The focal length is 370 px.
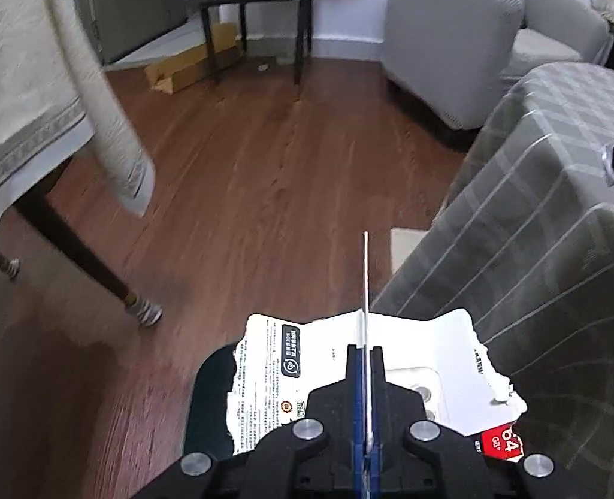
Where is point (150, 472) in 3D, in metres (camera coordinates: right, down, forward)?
(-0.285, 0.372, 0.508)

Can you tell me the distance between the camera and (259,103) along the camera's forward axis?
125.9 cm

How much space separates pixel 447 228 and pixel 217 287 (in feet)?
1.86

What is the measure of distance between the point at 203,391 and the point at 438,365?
294 mm

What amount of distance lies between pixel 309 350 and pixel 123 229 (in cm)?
89.3

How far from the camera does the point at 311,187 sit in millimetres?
943

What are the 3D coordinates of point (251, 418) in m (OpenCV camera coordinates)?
(-0.020, 0.055, 0.111)

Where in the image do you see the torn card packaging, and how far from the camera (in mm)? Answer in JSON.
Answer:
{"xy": [323, 357], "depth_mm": 131}

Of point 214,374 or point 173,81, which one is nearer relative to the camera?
point 214,374

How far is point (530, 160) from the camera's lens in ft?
0.65

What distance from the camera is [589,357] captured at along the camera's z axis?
17.6 cm

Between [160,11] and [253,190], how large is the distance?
6.441 ft

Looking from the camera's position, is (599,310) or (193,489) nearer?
(193,489)

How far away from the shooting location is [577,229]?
0.521 feet

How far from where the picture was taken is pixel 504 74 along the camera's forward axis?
2.641ft

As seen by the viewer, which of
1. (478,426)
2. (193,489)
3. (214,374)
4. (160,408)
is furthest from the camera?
(160,408)

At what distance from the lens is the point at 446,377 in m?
0.12

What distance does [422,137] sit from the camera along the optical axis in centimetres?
109.6
